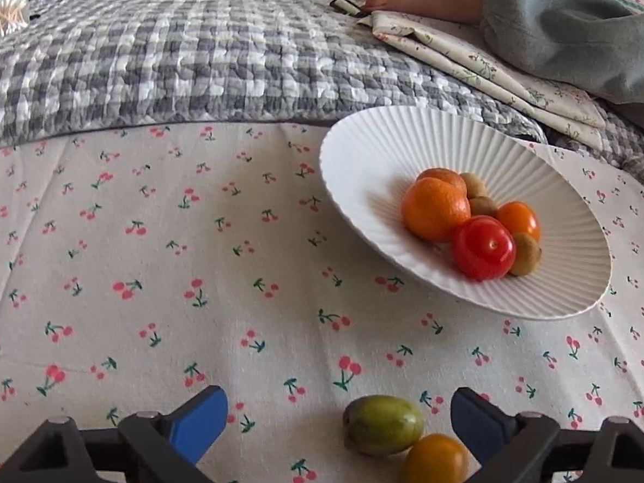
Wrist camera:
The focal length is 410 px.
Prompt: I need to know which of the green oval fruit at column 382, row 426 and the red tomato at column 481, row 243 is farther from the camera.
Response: the red tomato

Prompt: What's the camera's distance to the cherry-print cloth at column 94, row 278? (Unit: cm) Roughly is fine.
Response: 21 centimeters

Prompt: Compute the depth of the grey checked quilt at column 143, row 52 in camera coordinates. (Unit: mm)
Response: 290 millimeters

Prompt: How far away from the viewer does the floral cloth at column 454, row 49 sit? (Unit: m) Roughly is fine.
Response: 0.36 meters

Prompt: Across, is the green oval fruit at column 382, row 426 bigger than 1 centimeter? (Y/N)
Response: Y

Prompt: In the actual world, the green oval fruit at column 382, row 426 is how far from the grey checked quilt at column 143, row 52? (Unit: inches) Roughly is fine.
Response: 14 inches

